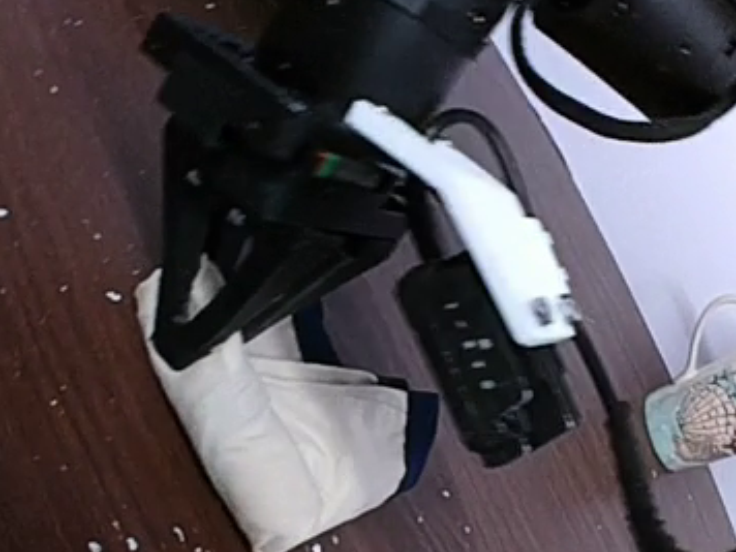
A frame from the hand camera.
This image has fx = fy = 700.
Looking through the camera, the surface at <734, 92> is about 19 cm away.
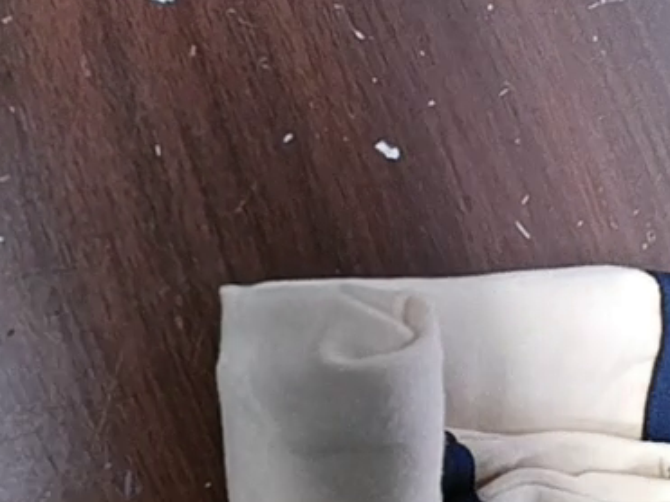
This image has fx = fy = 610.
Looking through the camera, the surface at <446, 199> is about 12 cm away.
